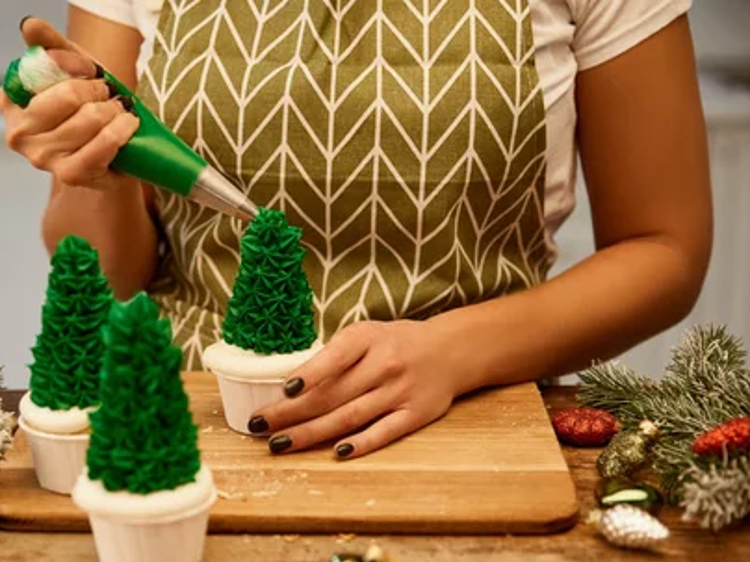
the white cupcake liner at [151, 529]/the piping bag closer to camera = white cupcake liner
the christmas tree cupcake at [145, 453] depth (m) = 1.15
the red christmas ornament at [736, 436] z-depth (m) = 1.22
